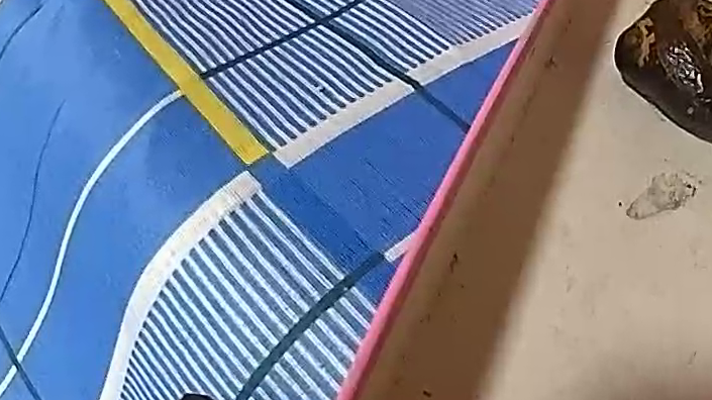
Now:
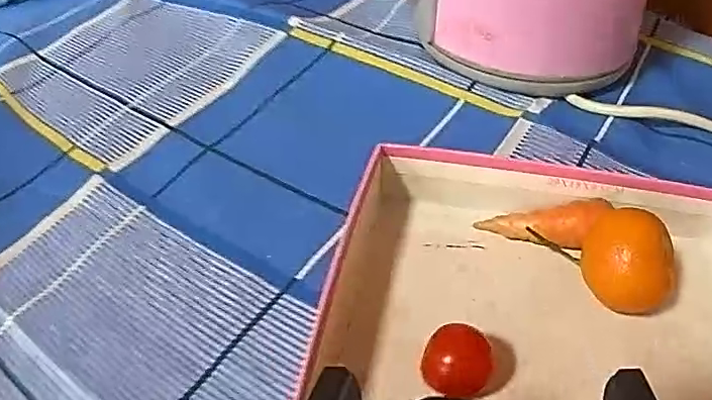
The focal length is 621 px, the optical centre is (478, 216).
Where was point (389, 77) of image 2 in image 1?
out of view
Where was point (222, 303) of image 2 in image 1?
out of view
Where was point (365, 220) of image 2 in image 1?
out of view
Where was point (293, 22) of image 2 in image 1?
out of view
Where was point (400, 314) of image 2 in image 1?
out of view
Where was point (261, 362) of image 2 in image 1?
out of view
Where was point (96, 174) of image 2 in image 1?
out of view
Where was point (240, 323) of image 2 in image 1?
out of view
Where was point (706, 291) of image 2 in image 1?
out of view
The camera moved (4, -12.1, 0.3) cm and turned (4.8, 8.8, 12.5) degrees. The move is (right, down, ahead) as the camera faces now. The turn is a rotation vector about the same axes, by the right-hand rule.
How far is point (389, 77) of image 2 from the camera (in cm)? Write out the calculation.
Same point in image 1: out of view, so can't triangulate
Depth ≈ 35.6 cm
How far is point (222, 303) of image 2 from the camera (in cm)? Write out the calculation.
Same point in image 1: out of view, so can't triangulate
Depth ≈ 23.6 cm
